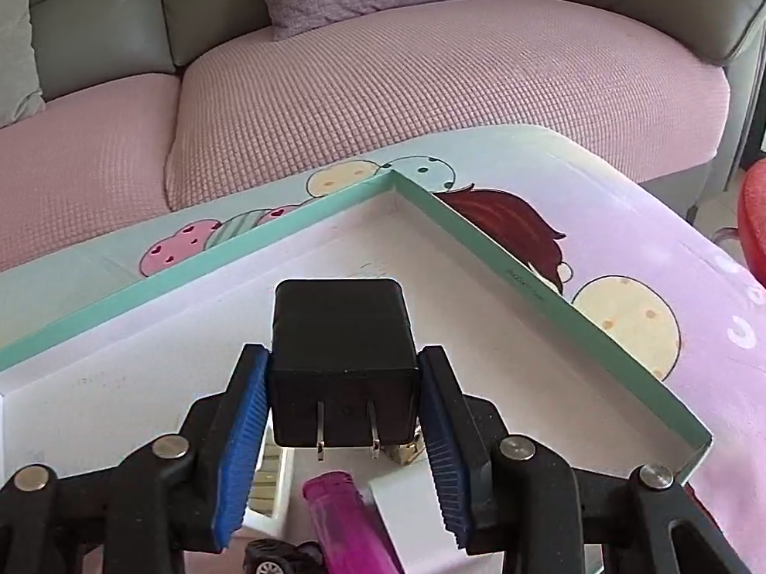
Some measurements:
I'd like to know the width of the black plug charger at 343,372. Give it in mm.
The black plug charger at 343,372 measures 34 mm across.
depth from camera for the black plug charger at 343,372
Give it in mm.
The distance between the lens and the black plug charger at 343,372 is 106 mm.
